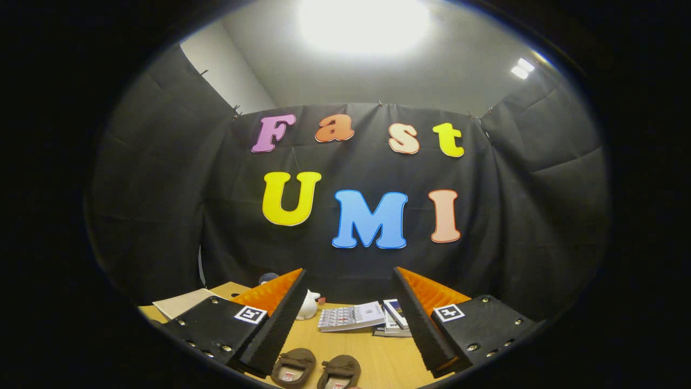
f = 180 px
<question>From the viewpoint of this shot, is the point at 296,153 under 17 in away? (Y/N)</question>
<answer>N</answer>
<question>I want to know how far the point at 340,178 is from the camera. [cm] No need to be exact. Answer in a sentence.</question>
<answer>The point at 340,178 appears at a camera distance of 90 cm.</answer>
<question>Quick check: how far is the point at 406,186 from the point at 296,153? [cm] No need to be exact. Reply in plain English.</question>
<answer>Straight-line distance, the point at 406,186 to the point at 296,153: 66 cm.</answer>
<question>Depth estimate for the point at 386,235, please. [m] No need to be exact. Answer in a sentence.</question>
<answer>In this image, the depth of the point at 386,235 is roughly 0.81 m.</answer>
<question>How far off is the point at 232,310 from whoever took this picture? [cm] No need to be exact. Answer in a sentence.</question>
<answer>The range from the camera to the point at 232,310 is 6 cm.</answer>
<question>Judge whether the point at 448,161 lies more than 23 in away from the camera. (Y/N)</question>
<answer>Y</answer>
